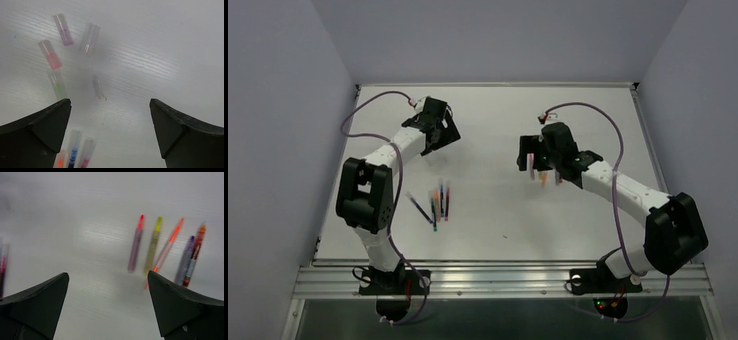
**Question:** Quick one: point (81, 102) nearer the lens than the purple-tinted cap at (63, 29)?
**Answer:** Nope

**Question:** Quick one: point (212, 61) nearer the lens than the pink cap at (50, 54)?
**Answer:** Nope

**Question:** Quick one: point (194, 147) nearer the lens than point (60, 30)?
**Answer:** Yep

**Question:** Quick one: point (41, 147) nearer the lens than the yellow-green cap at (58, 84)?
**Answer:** Yep

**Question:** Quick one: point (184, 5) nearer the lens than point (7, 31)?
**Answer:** Nope

